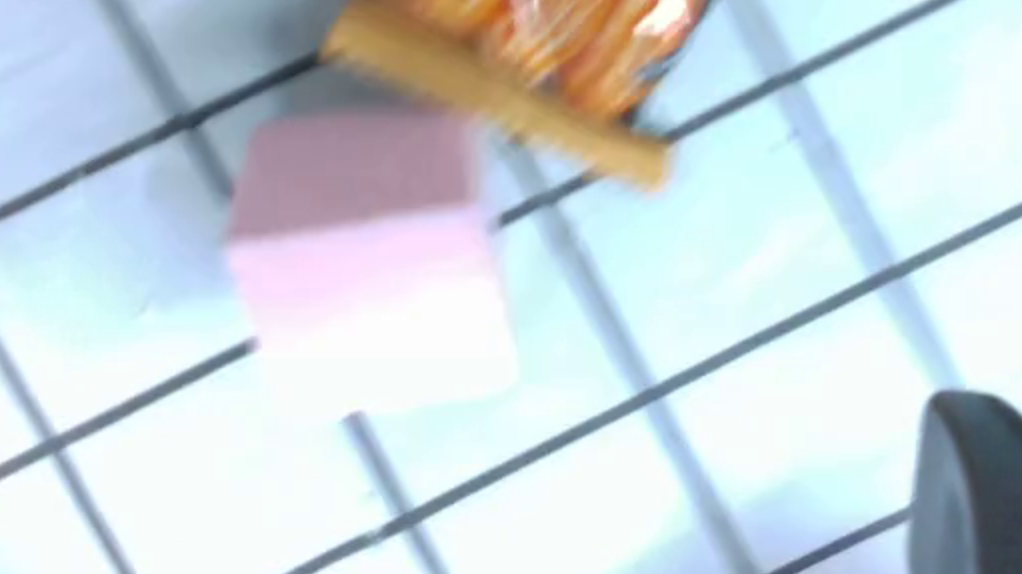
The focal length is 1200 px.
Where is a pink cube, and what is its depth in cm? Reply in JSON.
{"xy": [363, 259], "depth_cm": 17.7}
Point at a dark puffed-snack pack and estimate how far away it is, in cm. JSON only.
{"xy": [535, 5], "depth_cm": 19.1}
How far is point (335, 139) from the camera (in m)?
0.195
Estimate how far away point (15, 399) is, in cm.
21.7
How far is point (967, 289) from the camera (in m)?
0.217
